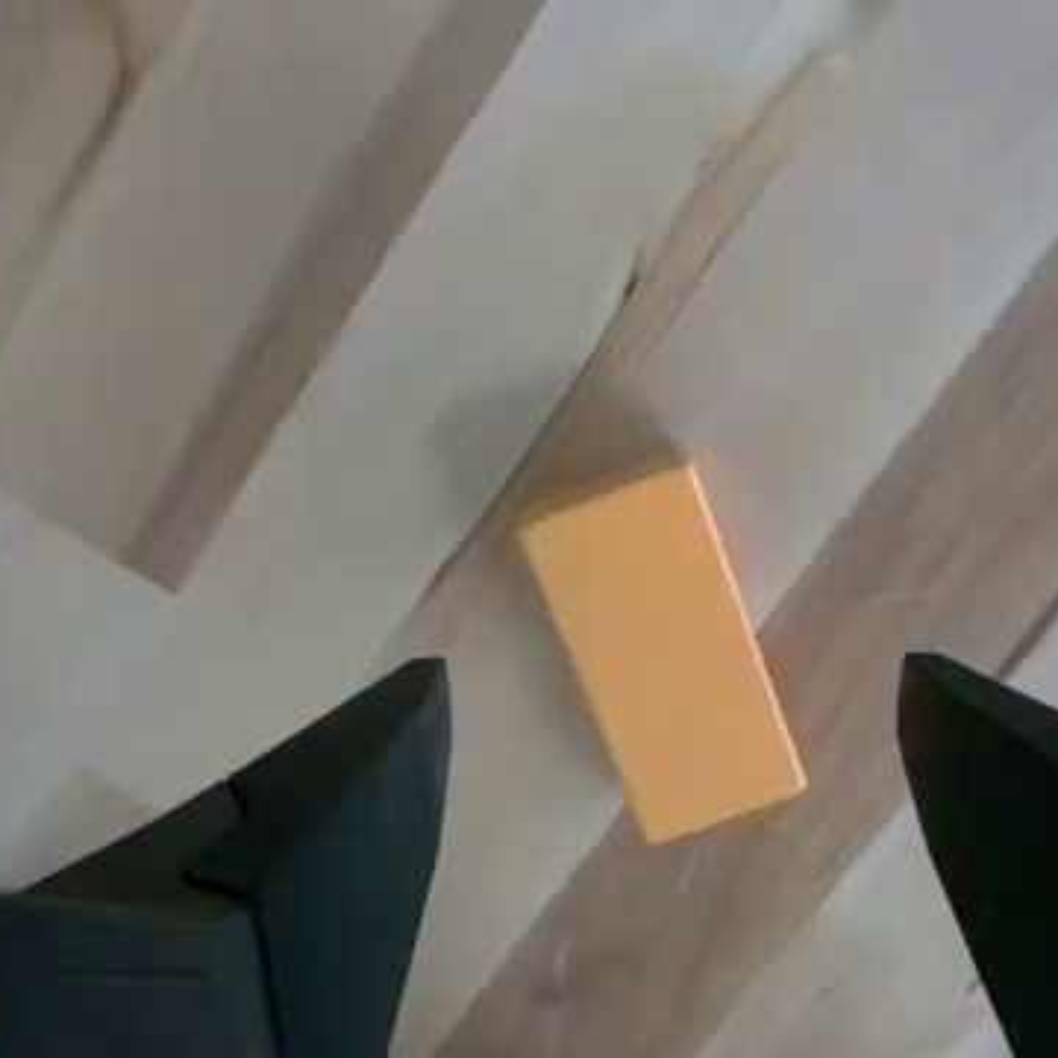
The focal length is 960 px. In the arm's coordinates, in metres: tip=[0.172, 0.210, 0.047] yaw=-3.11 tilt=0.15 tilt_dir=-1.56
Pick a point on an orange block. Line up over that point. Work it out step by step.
Orange block: pixel (624, 553)
Where the gripper would land: (657, 580)
Offset right in the picture ~ -0.005 m
Offset up in the picture ~ 0.005 m
Picture right, in the arm's axes = (cos(yaw), sin(yaw)) = (cos(-3.11), sin(-3.11)) = (-1.000, -0.032)
Picture up, in the arm's axes = (-sin(yaw), cos(yaw)) = (0.032, -1.000)
Move = offset right * picture right + offset up * picture up = -0.005 * (-1.000, -0.032) + 0.005 * (0.032, -1.000) = (0.005, -0.005) m
Target = tip + move = (0.172, 0.210) + (0.005, -0.005) = (0.177, 0.205) m
Distance to move = sqrt(0.005**2 + (-0.005)**2) = 0.007 m
Already lined up (within 0.02 m)? 0.007 < 0.02, so yes
